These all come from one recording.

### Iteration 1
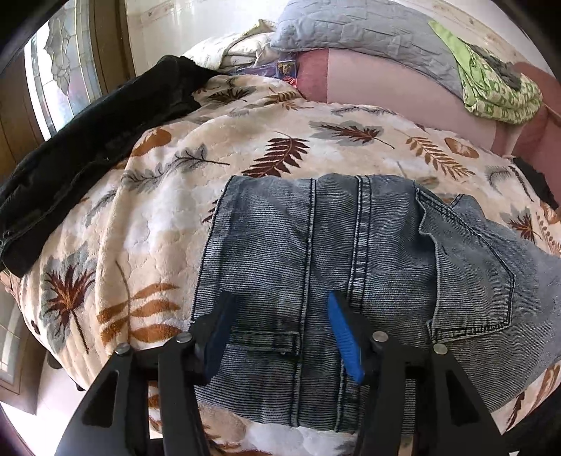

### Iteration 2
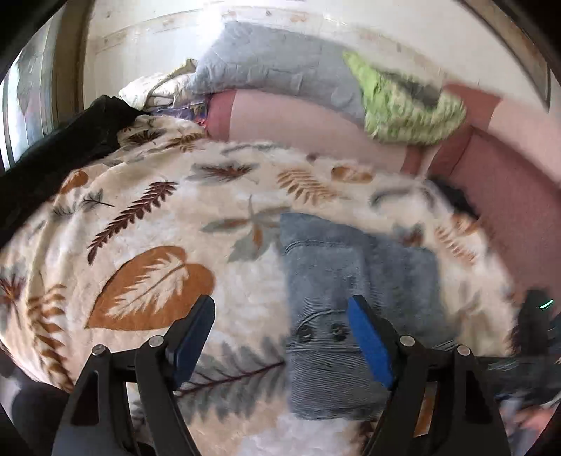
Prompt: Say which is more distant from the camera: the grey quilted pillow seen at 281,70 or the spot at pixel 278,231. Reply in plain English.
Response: It's the grey quilted pillow seen at 281,70.

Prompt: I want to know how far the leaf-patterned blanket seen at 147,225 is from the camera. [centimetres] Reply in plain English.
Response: Approximately 27.0 cm.

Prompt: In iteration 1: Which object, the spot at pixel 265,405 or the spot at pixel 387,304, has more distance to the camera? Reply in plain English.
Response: That's the spot at pixel 387,304.

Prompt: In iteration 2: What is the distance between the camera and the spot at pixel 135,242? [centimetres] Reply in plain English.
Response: About 24.0 cm.

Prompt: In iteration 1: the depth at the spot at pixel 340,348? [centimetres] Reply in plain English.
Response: 8.2 cm.

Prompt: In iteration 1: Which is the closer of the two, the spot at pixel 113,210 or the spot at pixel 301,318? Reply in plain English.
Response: The spot at pixel 301,318, it seems.

